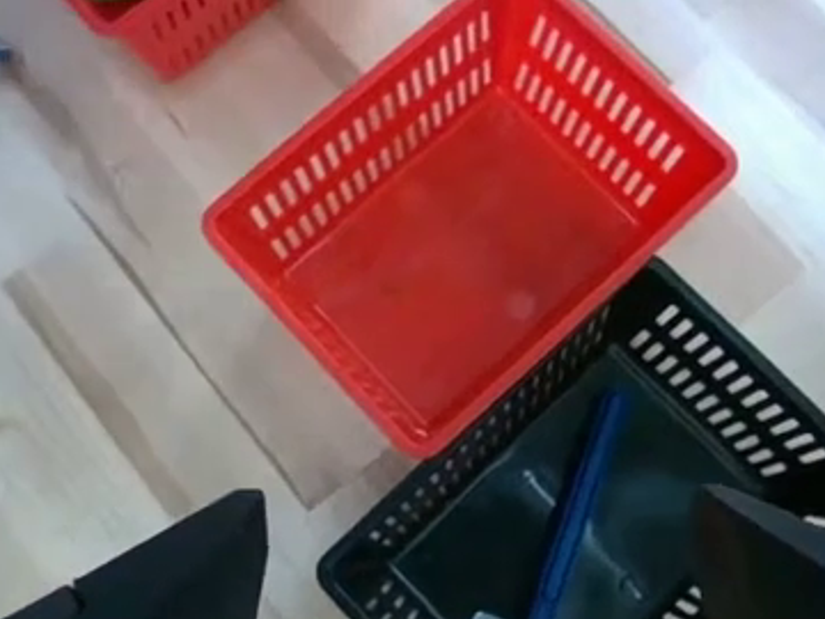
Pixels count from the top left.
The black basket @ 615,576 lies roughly 18.9 centimeters from the fingertips.
